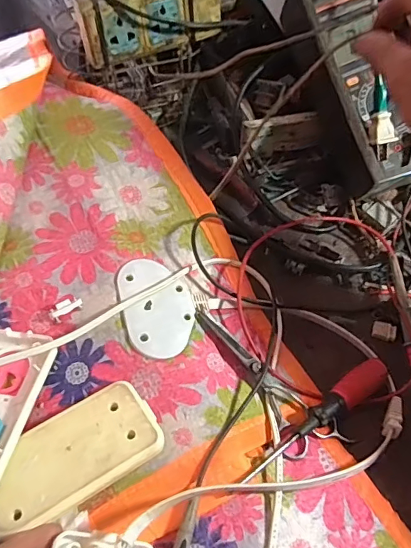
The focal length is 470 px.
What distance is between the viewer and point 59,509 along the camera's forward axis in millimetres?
262

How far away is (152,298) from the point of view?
0.354 metres

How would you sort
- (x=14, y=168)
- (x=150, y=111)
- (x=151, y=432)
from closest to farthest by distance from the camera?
(x=151, y=432) → (x=14, y=168) → (x=150, y=111)

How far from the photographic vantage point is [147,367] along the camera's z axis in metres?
0.327

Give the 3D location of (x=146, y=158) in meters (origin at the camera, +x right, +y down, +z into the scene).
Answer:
(-0.053, -0.100, 0.438)

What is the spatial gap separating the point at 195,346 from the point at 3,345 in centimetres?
13.7

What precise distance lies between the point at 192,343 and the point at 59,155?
207 millimetres

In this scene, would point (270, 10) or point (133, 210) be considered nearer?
point (133, 210)

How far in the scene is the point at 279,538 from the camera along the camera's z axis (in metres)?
0.273

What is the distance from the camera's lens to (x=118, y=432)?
0.950 ft

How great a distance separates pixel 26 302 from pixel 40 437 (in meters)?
0.109

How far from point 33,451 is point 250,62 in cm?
46.8

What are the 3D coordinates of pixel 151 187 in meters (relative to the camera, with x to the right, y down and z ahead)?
(-0.047, -0.073, 0.423)

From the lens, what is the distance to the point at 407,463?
0.331 meters

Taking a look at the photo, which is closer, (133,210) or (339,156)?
(133,210)

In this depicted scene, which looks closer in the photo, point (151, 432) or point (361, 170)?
point (151, 432)

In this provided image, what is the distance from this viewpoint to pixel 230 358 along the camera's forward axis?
0.355 metres

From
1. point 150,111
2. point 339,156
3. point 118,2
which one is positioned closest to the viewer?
point 118,2

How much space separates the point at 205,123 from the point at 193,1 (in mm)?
111

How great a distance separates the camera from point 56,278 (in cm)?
36.2

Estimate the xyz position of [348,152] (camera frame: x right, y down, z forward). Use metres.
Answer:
(0.138, -0.114, 0.468)

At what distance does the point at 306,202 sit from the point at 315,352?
7.18 inches

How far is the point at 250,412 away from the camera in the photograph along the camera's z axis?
0.332 m
